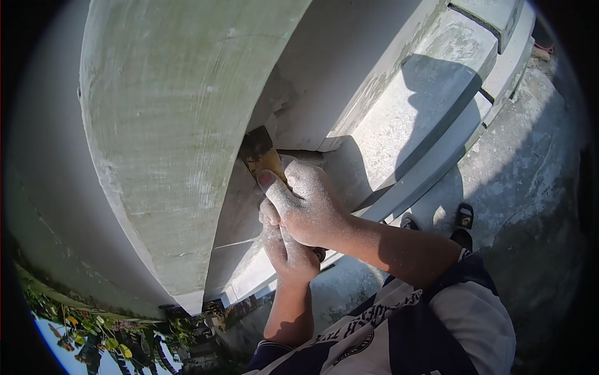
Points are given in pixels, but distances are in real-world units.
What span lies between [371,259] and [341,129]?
17.4 cm

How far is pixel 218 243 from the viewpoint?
370 mm

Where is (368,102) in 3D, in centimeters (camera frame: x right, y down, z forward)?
(9.3, -11.6, 22.8)

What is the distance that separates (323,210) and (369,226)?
0.069 m

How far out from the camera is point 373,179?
9.96 inches

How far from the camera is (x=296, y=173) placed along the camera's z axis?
0.192 m

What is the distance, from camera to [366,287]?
1.449 m

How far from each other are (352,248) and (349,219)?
33 millimetres

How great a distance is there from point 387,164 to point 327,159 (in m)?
0.103

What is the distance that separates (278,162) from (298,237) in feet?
0.267

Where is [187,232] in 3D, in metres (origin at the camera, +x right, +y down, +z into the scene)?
(-0.086, 0.033, 0.125)

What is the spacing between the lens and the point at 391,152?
228mm

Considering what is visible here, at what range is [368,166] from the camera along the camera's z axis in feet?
0.847

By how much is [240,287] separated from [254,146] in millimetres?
764

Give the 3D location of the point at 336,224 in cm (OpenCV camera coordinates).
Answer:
(3.7, 3.6, 19.0)

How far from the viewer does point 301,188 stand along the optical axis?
187 millimetres

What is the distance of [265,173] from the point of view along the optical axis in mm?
198

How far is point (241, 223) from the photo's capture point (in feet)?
1.118
